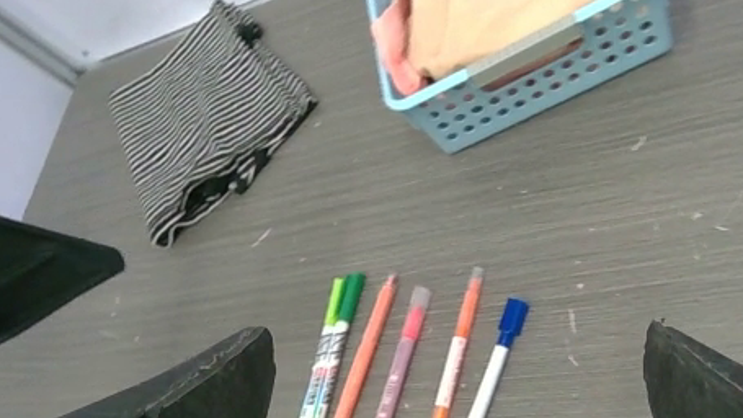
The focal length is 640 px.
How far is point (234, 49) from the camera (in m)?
0.721
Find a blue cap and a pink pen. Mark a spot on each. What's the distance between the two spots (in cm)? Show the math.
Blue cap: at (515, 312), depth ~ 43.0 cm
Pink pen: at (422, 296), depth ~ 47.2 cm
Difference across the image ~ 6.5 cm
Depth difference = 47.2 - 43.0 = 4.2 cm
Distance = sqrt(difference across the image**2 + depth difference**2) = sqrt(6.5**2 + 4.2**2) = 7.7 cm
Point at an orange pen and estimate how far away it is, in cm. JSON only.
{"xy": [369, 340], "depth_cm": 47.5}
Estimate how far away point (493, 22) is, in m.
0.463
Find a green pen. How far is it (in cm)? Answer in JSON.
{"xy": [356, 280], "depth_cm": 50.5}
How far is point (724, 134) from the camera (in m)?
0.426
